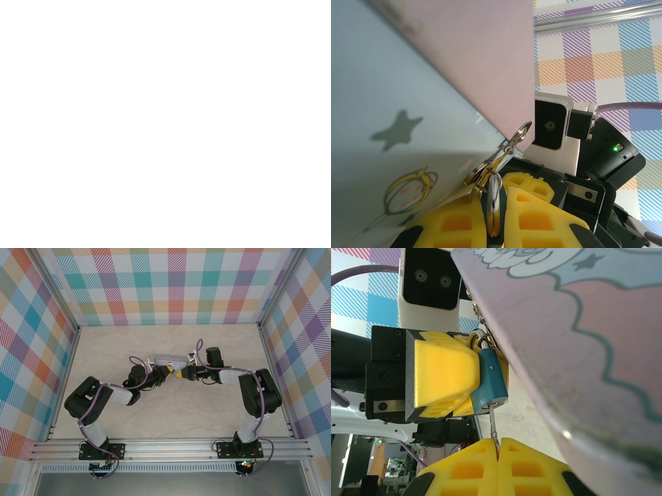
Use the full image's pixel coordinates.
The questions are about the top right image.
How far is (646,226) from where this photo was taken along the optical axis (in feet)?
1.93

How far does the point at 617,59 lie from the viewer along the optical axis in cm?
65.4

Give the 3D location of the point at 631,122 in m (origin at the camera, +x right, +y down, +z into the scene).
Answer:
(0.430, -0.008, 0.626)

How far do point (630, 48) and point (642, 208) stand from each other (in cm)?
49.9

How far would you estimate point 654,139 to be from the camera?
0.61 meters

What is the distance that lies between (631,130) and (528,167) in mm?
597

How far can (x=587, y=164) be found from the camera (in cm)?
22.6

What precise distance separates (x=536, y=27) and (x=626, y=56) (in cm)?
30.7

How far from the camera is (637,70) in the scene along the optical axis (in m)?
0.64

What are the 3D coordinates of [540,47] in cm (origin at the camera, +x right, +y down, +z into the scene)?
(16.5, -27.4, 71.5)

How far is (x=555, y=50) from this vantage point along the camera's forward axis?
0.70 metres

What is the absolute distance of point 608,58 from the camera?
660 millimetres

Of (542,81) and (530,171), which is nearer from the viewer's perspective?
(530,171)

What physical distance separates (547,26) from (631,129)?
1.418 feet

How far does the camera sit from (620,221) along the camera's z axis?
0.26 meters

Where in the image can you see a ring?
[481,171]

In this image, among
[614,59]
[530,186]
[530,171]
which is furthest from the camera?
[614,59]

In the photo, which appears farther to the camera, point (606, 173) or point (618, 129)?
point (618, 129)
